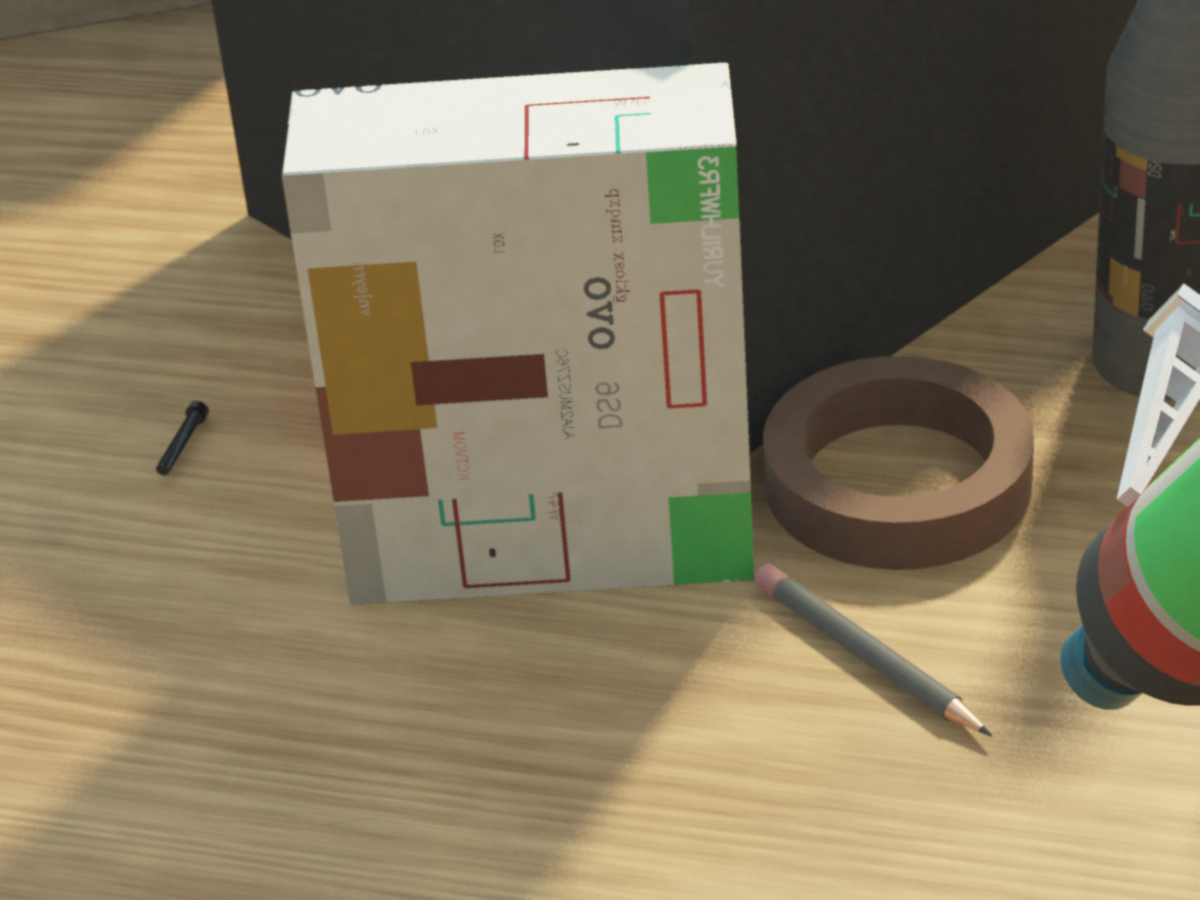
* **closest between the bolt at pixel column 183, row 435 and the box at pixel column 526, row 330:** the box
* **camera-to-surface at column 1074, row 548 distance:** 111.2 cm
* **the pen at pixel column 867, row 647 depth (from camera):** 106.1 cm
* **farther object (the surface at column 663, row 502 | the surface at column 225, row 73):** the surface at column 225, row 73
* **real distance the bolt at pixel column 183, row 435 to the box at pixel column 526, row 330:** 22.2 cm
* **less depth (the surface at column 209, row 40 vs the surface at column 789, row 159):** the surface at column 789, row 159
